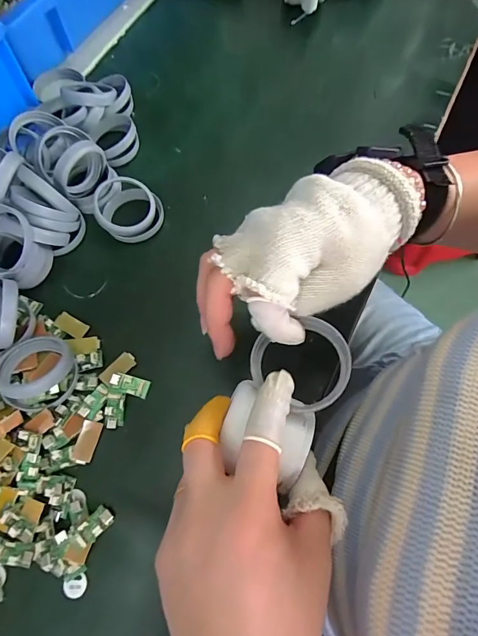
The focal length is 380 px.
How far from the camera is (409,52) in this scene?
47.0cm

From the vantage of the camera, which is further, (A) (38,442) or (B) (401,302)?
(B) (401,302)

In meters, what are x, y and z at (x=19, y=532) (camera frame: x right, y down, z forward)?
(-0.166, 0.162, 0.289)

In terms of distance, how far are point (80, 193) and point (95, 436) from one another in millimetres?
238

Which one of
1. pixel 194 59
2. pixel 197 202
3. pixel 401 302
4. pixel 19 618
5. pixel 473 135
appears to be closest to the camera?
pixel 19 618

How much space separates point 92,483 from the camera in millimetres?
298

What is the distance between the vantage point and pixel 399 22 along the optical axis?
491 millimetres

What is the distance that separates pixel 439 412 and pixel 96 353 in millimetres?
270

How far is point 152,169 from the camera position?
413mm

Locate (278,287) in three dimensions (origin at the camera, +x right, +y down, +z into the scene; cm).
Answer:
(2.2, -1.6, 20.8)

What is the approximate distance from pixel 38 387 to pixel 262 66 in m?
0.443

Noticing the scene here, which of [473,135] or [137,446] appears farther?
[473,135]

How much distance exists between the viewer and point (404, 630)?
16.9cm

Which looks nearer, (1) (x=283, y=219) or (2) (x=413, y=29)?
(1) (x=283, y=219)

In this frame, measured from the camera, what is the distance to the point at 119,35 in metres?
0.496

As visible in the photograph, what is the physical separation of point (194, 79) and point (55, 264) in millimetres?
283

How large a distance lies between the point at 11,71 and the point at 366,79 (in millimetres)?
393

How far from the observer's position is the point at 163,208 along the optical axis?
15.43 inches

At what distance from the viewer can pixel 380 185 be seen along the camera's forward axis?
0.228 metres

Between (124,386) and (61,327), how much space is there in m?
0.085

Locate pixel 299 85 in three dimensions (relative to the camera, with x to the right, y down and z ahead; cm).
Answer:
(7.4, -28.2, 45.6)

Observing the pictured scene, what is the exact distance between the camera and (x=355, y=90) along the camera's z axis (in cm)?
44.8

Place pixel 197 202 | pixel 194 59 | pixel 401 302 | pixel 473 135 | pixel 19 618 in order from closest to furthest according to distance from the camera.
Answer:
pixel 19 618, pixel 197 202, pixel 194 59, pixel 401 302, pixel 473 135
